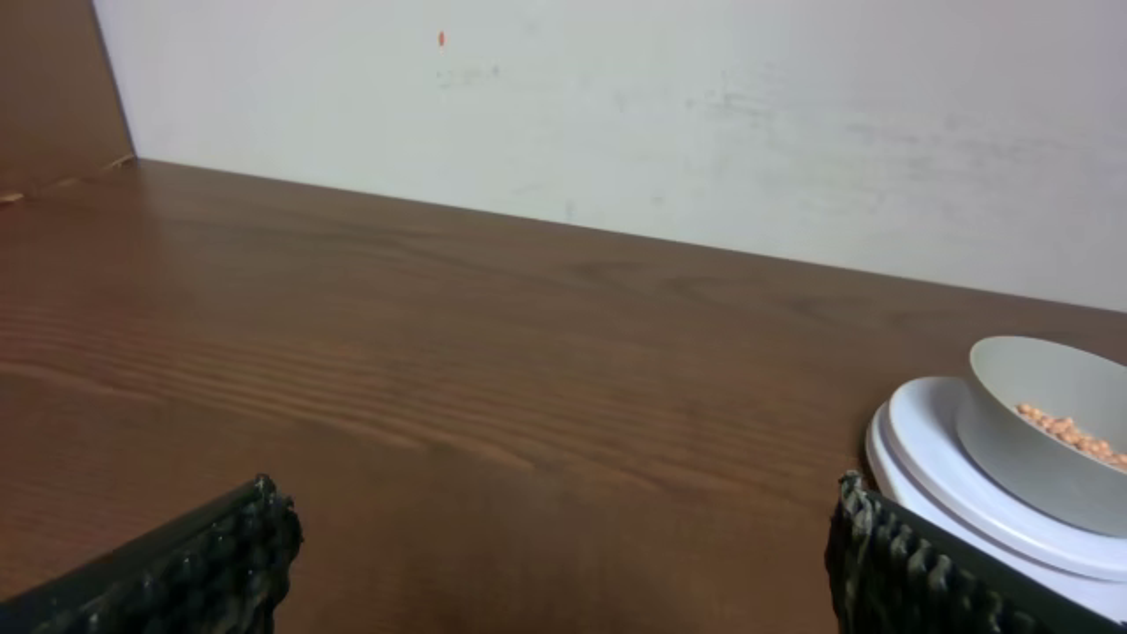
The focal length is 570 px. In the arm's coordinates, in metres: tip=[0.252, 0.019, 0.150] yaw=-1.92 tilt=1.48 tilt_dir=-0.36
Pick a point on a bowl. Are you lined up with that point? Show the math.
Bowl: pixel (1039, 372)
Spot straight below the gripper: below the picture
Offset right in the picture ≈ 0.294 m
Offset up in the picture ≈ 0.207 m
Picture right, in the arm's axes = (cos(yaw), sin(yaw)) = (cos(-1.92), sin(-1.92)) = (-0.342, -0.940)
Picture up, in the arm's axes = (-sin(yaw), cos(yaw)) = (0.940, -0.342)
Move = offset right × picture right + offset up × picture up = 0.294 × (-0.342, -0.940) + 0.207 × (0.940, -0.342) = (0.094, -0.347) m
Target = tip + move = (0.252, 0.019) + (0.094, -0.347) = (0.346, -0.328) m
Length of the move = √(0.094² + (-0.347)²) = 0.360 m
Lined up (within 0.02 m)? 0.360 ≥ 0.02, so no
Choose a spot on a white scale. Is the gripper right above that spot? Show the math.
White scale: pixel (928, 476)
Spot straight below the gripper: below the picture
Offset right in the picture ≈ 0.204 m
Offset up in the picture ≈ 0.144 m
Picture right, in the arm's axes = (cos(yaw), sin(yaw)) = (cos(-1.92), sin(-1.92)) = (-0.342, -0.940)
Picture up, in the arm's axes = (-sin(yaw), cos(yaw)) = (0.940, -0.342)
Move = offset right × picture right + offset up × picture up = 0.204 × (-0.342, -0.940) + 0.144 × (0.940, -0.342) = (0.066, -0.241) m
Target = tip + move = (0.252, 0.019) + (0.066, -0.241) = (0.318, -0.222) m
Length of the move = √(0.066² + (-0.241)²) = 0.250 m
Lined up (within 0.02 m)? 0.250 ≥ 0.02, so no
